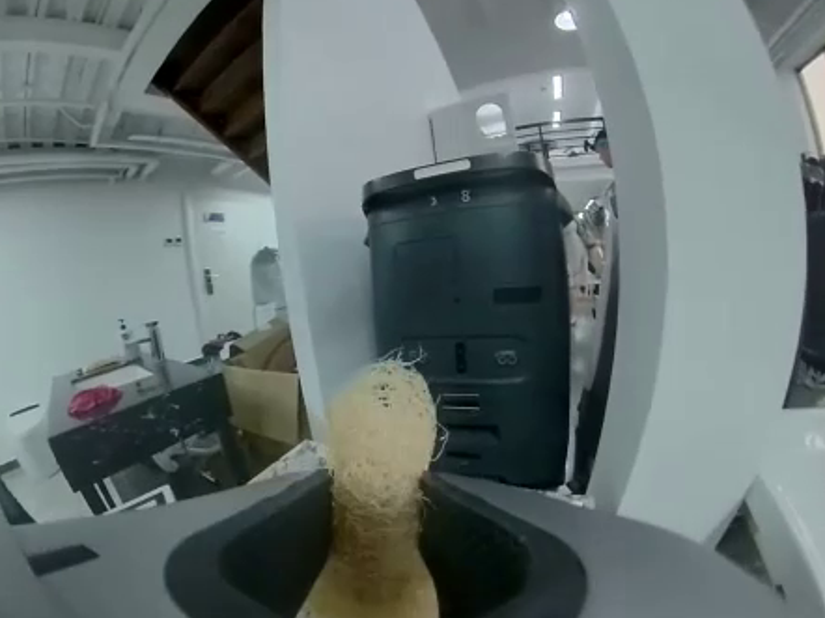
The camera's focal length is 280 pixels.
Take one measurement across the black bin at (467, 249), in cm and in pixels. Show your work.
Real size ≈ 52.3 cm
Edge pixels: (375, 335), (569, 315)
Apparent size = √((569 - 375)² + (335 - 315)²) = 195 px
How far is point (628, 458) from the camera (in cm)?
37.0
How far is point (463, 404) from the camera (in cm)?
72.6
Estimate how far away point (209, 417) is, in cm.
74.1
